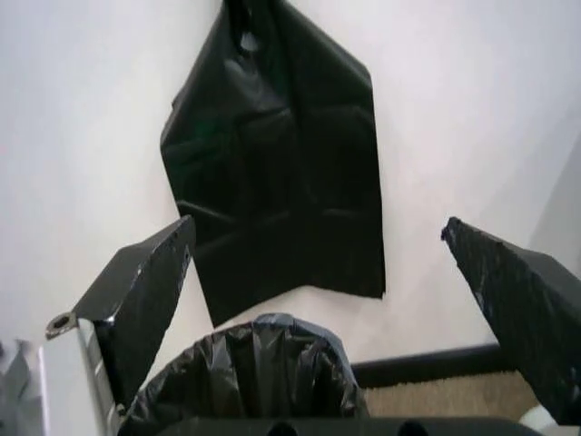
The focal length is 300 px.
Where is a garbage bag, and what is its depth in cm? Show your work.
Location: (269, 143)
Endpoints: (165, 167), (376, 149)
Size in the image = √((376 - 165)² + (167 - 149)²) = 212 px
Real size ≈ 29.4 cm
Depth = focal length · real size / size in the image = 300 · 29.4 / 212 = 41.6 cm
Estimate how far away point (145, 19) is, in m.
0.398
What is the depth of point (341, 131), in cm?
39.4
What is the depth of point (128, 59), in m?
0.417
